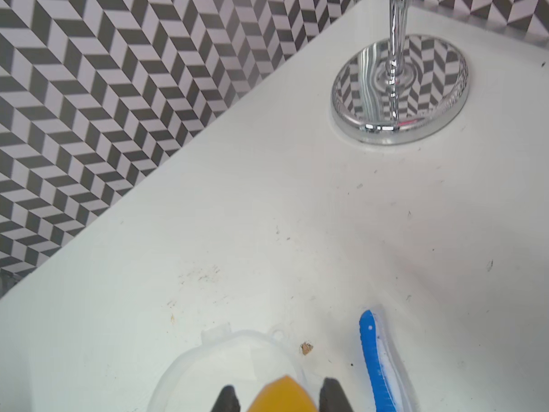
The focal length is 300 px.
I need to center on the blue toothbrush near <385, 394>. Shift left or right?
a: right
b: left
a: right
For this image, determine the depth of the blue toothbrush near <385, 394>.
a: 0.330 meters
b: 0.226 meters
b: 0.226 meters
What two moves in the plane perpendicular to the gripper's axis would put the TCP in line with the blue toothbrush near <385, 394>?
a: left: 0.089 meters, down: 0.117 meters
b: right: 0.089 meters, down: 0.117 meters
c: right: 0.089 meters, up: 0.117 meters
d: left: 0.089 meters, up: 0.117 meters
b: right: 0.089 meters, down: 0.117 meters
